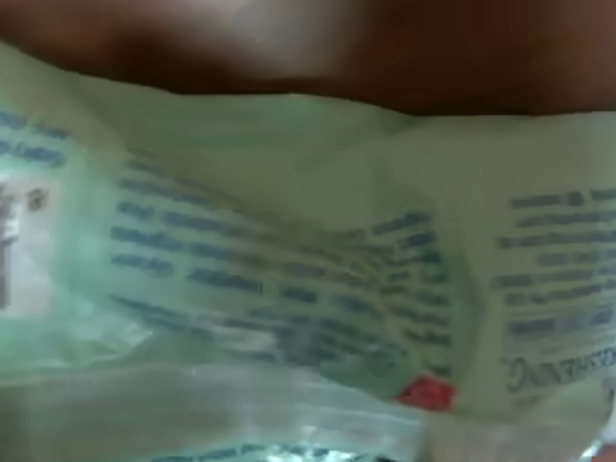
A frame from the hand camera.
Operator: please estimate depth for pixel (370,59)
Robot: Looks like 9.4 cm.
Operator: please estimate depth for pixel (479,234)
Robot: Looks like 9.1 cm.
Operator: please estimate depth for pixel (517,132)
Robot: Looks like 9.4 cm.
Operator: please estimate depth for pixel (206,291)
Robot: Looks like 7.9 cm.
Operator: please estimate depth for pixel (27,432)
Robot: Looks like 7.6 cm.
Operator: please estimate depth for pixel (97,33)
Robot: Looks like 9.2 cm.
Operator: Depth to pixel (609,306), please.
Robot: 9.4 cm, roughly.
